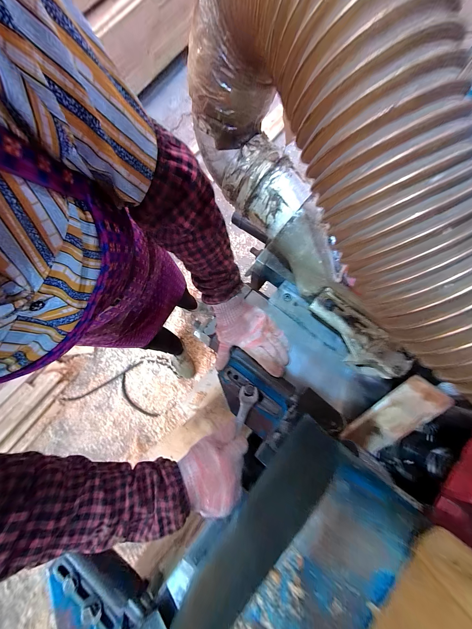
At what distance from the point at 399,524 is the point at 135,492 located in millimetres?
290

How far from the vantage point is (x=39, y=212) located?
0.497ft

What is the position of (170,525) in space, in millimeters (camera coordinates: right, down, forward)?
(-86, 278, 279)

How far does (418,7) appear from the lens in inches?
4.74

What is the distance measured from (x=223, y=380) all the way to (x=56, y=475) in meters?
0.252

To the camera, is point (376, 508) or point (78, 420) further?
point (78, 420)

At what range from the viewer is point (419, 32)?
12.3 centimetres

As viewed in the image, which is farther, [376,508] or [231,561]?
[231,561]

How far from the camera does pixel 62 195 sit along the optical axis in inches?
6.43

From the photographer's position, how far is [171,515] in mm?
275

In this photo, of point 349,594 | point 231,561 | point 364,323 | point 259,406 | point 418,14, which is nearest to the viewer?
point 418,14

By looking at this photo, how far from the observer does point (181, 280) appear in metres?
0.783

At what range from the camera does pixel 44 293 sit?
18.3cm

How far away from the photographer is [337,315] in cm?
37.1

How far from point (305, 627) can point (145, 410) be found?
116.5cm

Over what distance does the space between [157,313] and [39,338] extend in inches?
20.03

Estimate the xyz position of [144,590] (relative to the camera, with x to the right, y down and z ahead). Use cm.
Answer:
(-14.4, 43.3, 33.2)

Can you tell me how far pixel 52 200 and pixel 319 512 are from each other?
0.341m

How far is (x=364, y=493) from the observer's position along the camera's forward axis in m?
0.200

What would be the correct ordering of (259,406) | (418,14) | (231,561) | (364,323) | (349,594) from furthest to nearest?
(259,406) > (364,323) > (231,561) > (349,594) > (418,14)

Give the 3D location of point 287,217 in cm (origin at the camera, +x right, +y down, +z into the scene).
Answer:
(8.5, -15.9, 34.7)

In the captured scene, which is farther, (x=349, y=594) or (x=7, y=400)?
(x=7, y=400)

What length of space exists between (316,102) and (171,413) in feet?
4.183
